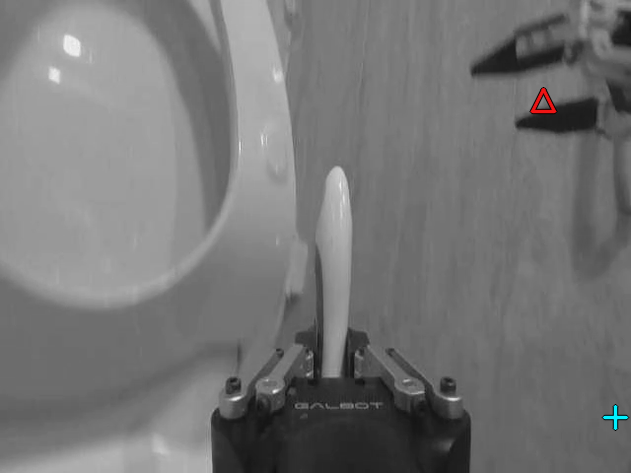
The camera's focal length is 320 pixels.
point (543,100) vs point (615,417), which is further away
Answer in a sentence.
My answer is point (543,100).
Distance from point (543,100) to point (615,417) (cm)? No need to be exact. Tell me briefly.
Around 36 cm.
